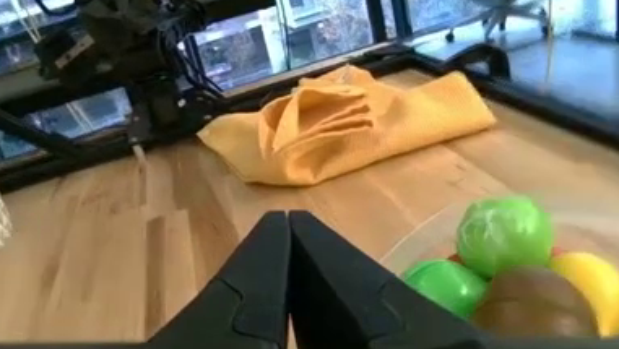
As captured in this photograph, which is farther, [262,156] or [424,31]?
[424,31]

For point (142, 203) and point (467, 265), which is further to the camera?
point (142, 203)

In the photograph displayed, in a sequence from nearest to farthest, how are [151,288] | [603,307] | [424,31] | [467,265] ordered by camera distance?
[603,307] → [467,265] → [151,288] → [424,31]

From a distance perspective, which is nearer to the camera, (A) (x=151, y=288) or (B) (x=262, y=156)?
(A) (x=151, y=288)

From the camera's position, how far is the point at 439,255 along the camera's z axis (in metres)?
0.335

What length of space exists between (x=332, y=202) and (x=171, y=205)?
0.593 feet

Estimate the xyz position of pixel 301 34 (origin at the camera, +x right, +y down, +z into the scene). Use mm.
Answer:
(-68, -1042, 3932)

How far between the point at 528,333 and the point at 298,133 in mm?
376

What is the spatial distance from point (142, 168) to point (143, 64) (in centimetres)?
14.0

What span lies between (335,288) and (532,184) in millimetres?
423

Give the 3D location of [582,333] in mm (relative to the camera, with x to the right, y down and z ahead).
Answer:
(111, 65, 236)

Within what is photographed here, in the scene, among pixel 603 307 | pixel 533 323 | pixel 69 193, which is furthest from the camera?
pixel 69 193

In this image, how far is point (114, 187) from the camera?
2.120 feet

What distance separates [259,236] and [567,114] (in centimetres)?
51.4

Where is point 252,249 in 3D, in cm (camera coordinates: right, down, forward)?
(-0.9, 1.2, 8.7)

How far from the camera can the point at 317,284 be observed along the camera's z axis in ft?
0.259

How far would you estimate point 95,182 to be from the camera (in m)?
0.671

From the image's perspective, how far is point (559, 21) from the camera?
3966 mm

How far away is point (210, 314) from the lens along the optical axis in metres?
0.065

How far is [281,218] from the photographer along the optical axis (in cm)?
10.3

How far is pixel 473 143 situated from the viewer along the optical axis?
1.793 feet

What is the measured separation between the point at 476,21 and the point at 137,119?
11.882 ft

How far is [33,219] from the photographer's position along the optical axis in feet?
1.985
